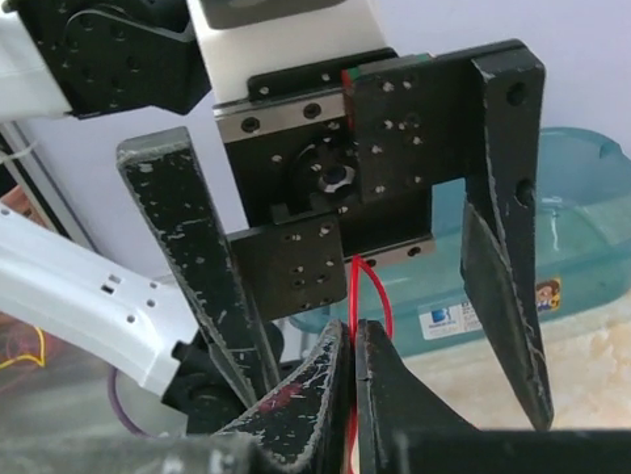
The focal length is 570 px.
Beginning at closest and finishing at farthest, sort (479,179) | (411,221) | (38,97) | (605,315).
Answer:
1. (479,179)
2. (411,221)
3. (38,97)
4. (605,315)

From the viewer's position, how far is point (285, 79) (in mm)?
181

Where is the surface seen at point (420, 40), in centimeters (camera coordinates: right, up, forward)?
(11.1, 20.6, 59.2)

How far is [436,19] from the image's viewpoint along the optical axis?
22.77 inches

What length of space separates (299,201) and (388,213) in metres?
0.041

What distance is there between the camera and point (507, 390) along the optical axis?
1.527 feet

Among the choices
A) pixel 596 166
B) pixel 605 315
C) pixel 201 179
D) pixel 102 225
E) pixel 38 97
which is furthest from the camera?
pixel 102 225

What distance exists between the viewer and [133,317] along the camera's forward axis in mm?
398

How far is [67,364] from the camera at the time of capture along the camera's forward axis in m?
0.681

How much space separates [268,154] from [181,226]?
0.039m

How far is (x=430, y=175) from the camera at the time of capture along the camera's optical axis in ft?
0.660

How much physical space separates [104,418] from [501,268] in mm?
521

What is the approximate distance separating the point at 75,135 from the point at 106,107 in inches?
17.06

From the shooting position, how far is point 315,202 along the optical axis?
0.205 metres

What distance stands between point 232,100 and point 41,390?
0.589m

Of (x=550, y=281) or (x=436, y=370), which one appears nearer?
(x=550, y=281)

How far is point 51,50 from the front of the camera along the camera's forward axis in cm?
26.9

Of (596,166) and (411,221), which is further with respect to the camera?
(596,166)

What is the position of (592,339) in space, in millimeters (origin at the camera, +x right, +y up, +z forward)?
(245, -91, 477)

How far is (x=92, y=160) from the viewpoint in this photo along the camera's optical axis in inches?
27.15

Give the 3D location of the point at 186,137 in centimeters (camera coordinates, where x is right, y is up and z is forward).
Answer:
(-3.6, 2.8, 16.6)

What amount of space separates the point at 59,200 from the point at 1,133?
0.094 m

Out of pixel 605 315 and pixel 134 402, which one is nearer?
pixel 605 315
